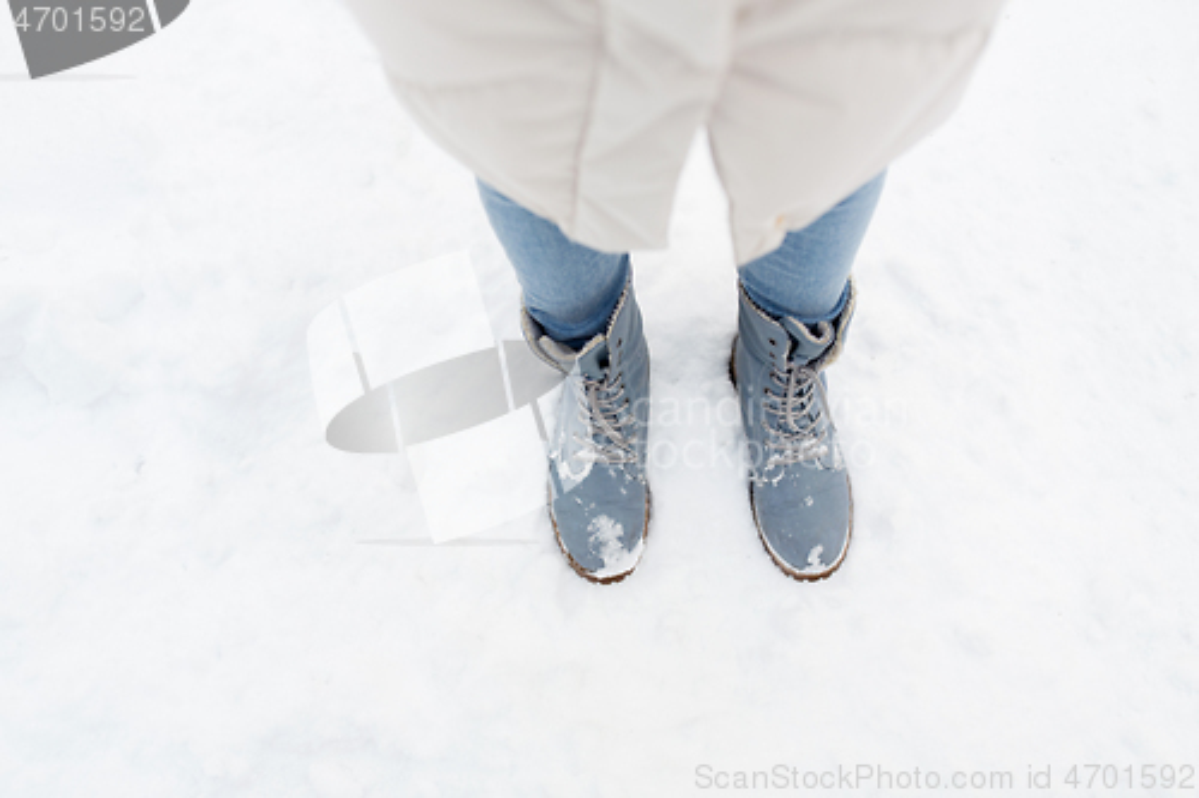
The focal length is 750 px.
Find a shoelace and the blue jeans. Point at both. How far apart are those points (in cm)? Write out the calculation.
Shoelace: pixel (797, 415), depth ≈ 74.2 cm
Blue jeans: pixel (600, 276), depth ≈ 60.4 cm
Offset across the image ≈ 22.6 cm
Depth offset = 74.2 - 60.4 = 13.8 cm
Distance = √(offset across the image² + depth offset²) = √(22.6² + 13.8²) = 26.5 cm
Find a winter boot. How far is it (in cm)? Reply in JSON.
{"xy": [600, 444], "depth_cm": 76.2}
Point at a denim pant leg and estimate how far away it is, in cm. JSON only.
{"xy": [557, 271], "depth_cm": 57.1}
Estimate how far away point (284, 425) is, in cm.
86.1
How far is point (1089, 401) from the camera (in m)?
0.836
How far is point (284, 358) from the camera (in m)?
0.896
